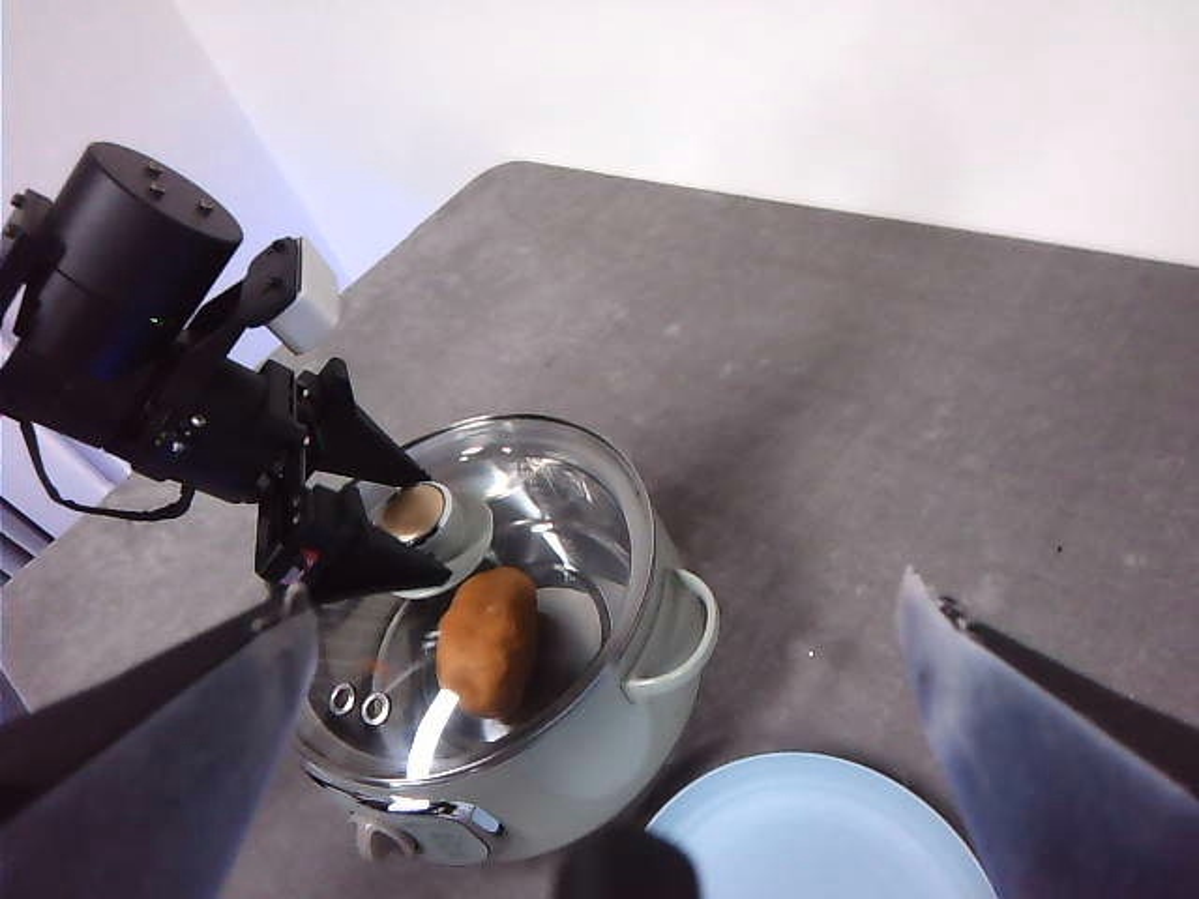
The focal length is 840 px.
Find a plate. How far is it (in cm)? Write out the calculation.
Location: (810, 825)
Endpoints: (651, 825), (947, 825)
Size in pixels = 947 - 651 = 296 px
Physical size: about 15.5 cm
Depth = focal length * physical size / size in pixels = 840 * 15.5 / 296 = 44.0 cm
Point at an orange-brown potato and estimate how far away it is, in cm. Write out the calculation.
Location: (489, 622)
Endpoints: (479, 714), (495, 571)
Size in pixels = sqrt((495 - 479)^2 + (714 - 571)^2) = 144 px
Physical size: about 8.4 cm
Depth = focal length * physical size / size in pixels = 840 * 8.4 / 144 = 49.0 cm
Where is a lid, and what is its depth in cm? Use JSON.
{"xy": [564, 497], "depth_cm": 54.6}
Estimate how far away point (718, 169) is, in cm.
89.0
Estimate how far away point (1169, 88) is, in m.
0.566
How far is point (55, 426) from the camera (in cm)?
33.8
